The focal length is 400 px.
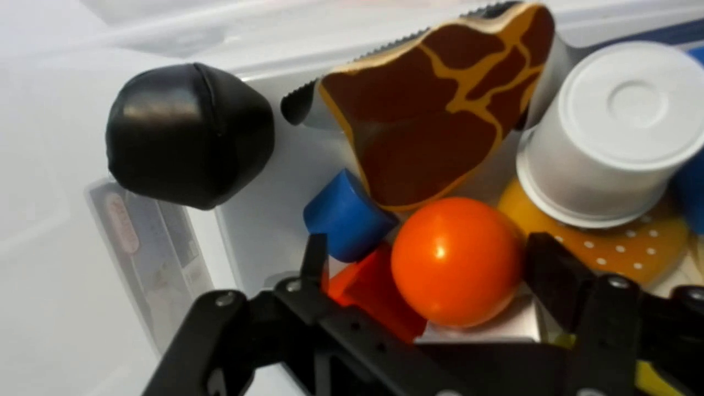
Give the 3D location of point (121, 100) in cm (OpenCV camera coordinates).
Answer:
(-8.3, -3.5, 14.4)

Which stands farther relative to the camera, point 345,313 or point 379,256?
point 379,256

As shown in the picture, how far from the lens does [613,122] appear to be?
10.7cm

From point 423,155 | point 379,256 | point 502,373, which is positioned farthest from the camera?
point 379,256

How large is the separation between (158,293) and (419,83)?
14.1 cm

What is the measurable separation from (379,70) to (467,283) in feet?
0.270

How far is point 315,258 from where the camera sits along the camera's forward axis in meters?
0.135

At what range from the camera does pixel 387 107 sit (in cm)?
14.9

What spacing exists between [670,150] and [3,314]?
0.377 metres

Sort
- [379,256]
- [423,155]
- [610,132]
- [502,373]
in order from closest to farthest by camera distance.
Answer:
[502,373], [610,132], [423,155], [379,256]

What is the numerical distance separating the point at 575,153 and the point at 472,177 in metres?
0.059

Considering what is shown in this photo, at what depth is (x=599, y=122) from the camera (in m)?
0.107

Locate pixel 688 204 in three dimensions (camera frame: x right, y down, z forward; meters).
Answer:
(0.110, 0.001, 0.133)

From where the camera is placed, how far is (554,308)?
0.451 feet

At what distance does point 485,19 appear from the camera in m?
0.128

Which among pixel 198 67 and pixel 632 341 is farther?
pixel 198 67

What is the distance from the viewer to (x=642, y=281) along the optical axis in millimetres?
156

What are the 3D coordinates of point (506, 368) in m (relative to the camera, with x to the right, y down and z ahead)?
(0.033, 0.036, 0.087)

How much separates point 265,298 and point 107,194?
0.084 m

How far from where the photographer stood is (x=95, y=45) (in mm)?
194

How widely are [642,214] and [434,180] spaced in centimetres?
7.4

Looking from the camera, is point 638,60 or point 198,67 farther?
point 198,67

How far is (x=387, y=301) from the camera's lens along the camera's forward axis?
175 mm
